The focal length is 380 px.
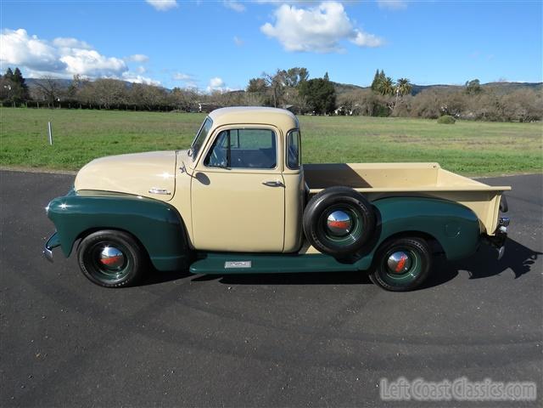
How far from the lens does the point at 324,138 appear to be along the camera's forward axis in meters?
22.0

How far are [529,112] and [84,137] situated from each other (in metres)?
75.5

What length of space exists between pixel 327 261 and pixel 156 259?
1.77 meters

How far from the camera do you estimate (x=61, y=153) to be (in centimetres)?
1257

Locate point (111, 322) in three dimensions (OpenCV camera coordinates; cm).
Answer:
(-144, 106, 338)

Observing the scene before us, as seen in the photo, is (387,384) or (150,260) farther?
(150,260)

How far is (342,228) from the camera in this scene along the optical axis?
379cm

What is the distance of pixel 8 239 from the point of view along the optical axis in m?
5.18

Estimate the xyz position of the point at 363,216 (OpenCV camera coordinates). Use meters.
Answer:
(0.91, 0.12, 3.72)

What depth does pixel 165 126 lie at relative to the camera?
1254 inches

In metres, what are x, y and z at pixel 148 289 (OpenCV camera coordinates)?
(-1.30, 0.90, 3.98)

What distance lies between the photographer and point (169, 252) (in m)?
3.83

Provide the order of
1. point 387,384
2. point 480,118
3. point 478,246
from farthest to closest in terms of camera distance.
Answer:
point 480,118 → point 478,246 → point 387,384

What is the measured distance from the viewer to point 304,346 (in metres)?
3.12

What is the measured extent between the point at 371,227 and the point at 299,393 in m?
1.74

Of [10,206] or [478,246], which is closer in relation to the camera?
[478,246]

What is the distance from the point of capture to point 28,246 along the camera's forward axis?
495 cm

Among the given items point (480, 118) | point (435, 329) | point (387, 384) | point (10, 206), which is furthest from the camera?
point (480, 118)

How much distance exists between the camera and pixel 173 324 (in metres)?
3.37

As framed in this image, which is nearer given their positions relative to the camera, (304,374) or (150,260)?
(304,374)

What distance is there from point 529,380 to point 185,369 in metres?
2.57

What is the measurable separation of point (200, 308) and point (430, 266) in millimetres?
2430

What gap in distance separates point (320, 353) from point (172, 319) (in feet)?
4.51
